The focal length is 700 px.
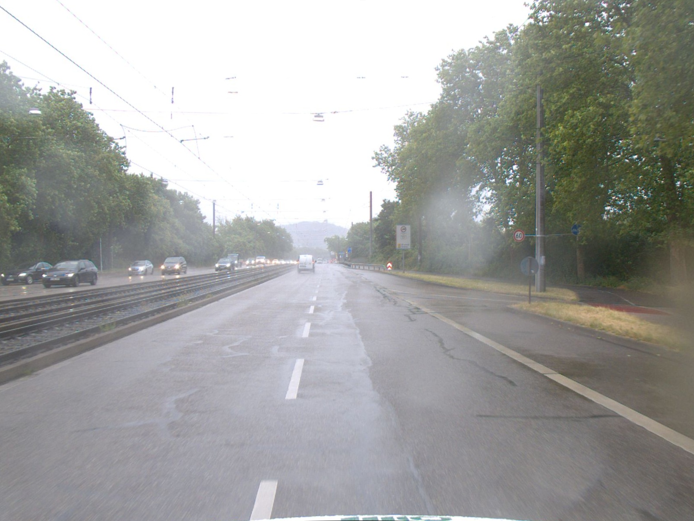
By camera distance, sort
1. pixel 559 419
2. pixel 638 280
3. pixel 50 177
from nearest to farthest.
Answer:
pixel 559 419, pixel 638 280, pixel 50 177

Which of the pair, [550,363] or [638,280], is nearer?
[550,363]

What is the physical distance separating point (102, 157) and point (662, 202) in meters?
55.0

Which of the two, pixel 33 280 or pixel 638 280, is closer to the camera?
pixel 638 280

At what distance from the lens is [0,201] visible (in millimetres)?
46810

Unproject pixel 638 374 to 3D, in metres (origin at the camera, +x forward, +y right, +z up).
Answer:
(9.23, 3.86, -1.44)

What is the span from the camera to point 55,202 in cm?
5972

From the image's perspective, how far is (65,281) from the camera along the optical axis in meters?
39.4

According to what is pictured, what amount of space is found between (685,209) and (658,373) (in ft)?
102

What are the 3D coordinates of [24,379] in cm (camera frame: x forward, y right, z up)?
(880, -401, -141)

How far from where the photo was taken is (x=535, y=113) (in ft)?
124

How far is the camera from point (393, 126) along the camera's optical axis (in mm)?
77890

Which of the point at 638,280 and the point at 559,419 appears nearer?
the point at 559,419

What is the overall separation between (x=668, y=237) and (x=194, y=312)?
2286 centimetres

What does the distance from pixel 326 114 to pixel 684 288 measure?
18.3m

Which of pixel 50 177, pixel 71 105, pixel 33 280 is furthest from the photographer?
pixel 71 105

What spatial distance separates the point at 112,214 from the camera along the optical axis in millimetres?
75699

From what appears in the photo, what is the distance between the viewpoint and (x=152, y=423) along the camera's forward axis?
6432 mm

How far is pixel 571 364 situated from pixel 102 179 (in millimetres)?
65965

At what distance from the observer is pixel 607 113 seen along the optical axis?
31.2 m

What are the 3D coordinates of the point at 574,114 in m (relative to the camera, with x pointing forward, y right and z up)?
(30.49, 9.96, 6.10)

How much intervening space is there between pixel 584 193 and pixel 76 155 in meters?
44.1

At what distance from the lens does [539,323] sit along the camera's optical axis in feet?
55.1
